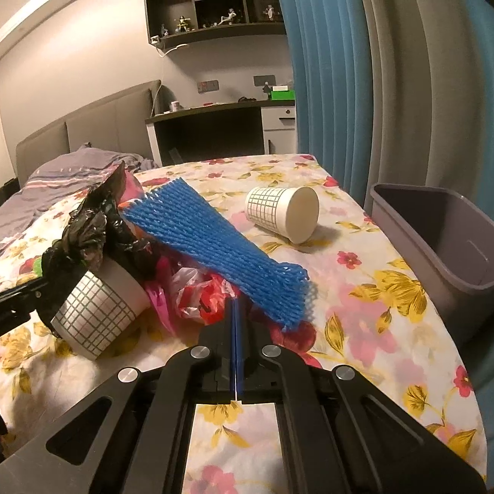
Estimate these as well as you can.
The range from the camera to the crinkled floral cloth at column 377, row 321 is 17.1 cm.
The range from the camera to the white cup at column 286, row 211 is 24.5 cm.
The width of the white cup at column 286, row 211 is 5.4 cm.
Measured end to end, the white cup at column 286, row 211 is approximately 9.3 cm.
